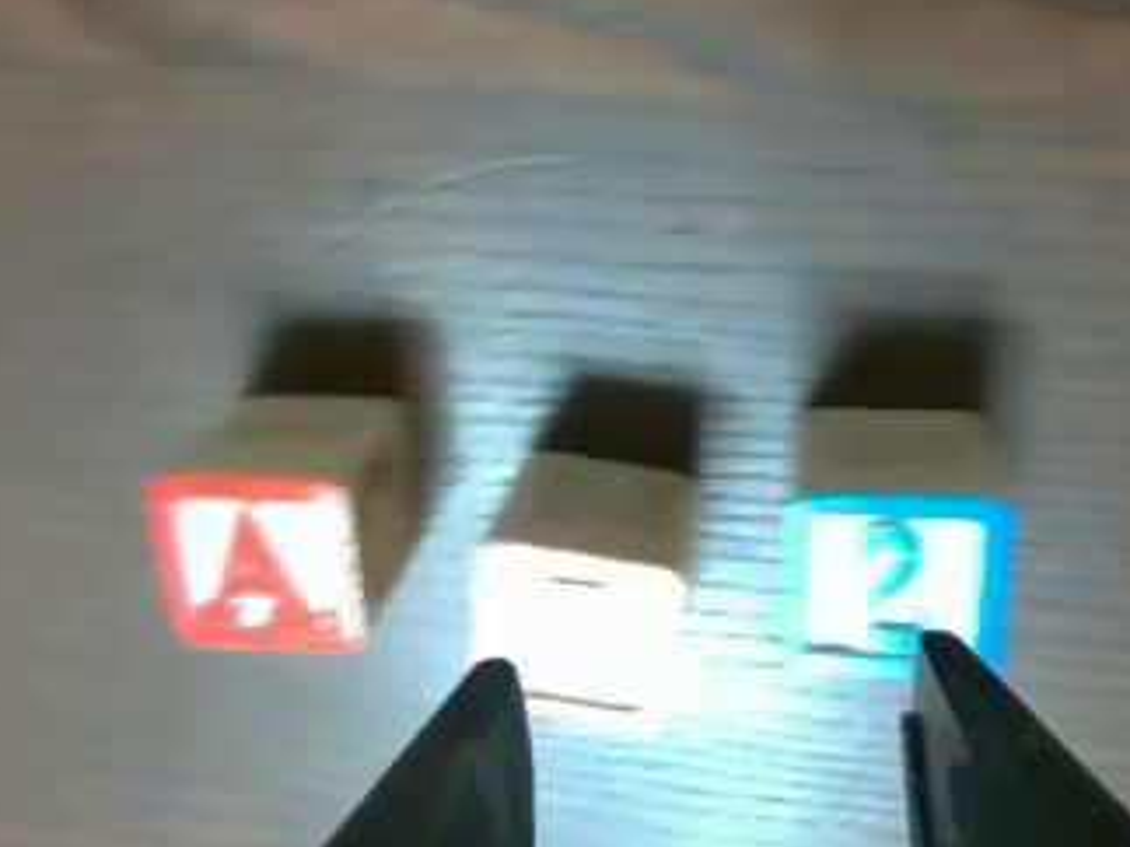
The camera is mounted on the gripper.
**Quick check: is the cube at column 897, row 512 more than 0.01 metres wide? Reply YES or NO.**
YES

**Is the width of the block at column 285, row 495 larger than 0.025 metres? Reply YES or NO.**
YES

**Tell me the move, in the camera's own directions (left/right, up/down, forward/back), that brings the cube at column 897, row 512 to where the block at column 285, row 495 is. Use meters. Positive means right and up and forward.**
[-0.087, 0.001, 0.008]

